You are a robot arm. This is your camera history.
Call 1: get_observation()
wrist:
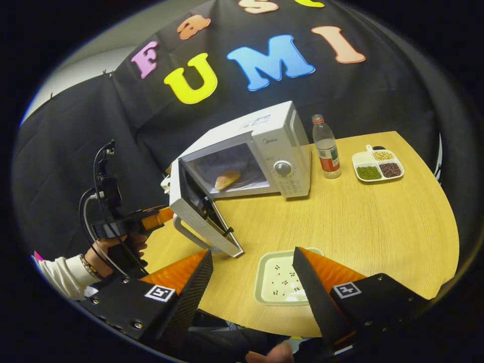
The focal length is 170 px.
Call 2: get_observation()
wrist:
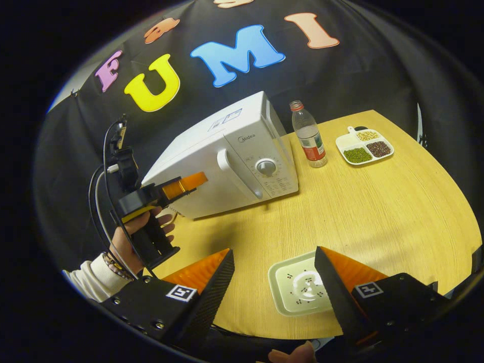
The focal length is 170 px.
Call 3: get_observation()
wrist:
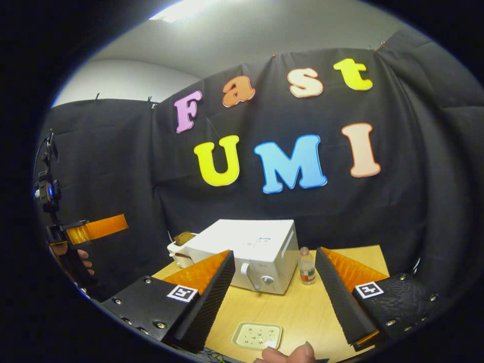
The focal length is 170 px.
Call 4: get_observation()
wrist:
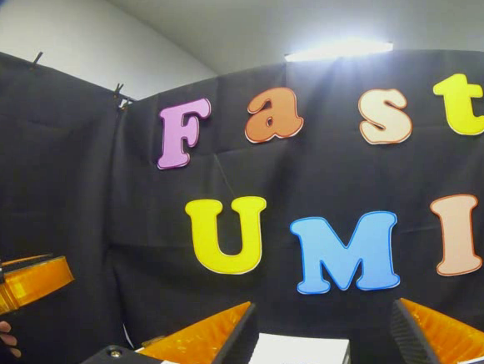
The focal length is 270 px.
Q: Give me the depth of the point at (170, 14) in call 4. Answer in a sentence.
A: The point at (170, 14) in call 4 sits about 1.94 metres away.
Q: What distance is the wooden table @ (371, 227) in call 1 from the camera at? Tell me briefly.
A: 0.27 metres, roughly.
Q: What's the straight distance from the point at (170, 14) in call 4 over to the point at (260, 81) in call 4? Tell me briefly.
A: approx 1.71 metres
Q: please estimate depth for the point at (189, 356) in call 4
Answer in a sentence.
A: Its depth is about 0.09 metres.
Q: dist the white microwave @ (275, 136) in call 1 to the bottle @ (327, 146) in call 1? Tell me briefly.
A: 0.17 metres
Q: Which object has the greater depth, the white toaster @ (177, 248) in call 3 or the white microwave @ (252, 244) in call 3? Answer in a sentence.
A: The white toaster is further.
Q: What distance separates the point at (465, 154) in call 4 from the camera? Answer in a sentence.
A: I'd say 0.66 metres.
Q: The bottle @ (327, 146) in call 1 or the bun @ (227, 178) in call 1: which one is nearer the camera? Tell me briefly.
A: The bottle, by the look of it.
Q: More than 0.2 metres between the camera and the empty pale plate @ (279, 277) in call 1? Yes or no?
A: Yes
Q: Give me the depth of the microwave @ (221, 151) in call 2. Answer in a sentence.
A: The microwave @ (221, 151) in call 2 sits about 0.34 metres away.
